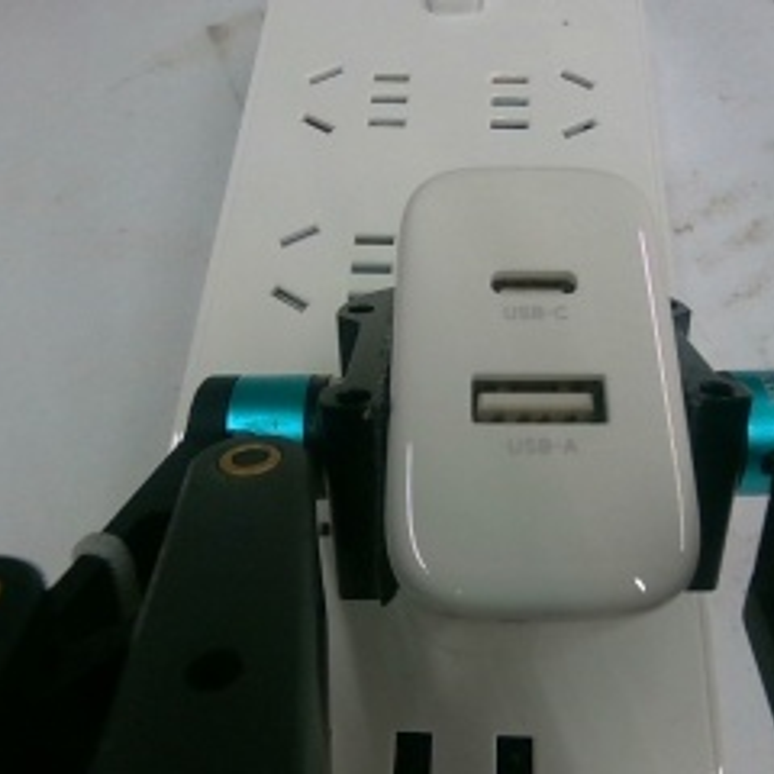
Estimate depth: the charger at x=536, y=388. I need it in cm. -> approx. 8.4 centimetres
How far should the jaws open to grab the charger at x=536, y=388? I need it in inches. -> approx. 1.3 inches
